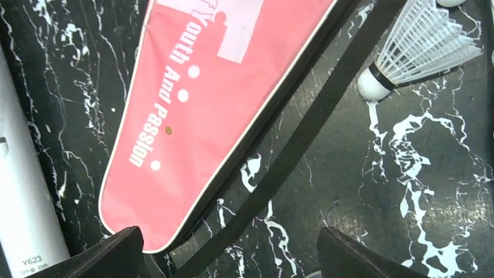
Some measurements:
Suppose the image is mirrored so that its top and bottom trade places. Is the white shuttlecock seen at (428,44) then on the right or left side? right
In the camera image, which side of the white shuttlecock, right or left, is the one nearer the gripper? left
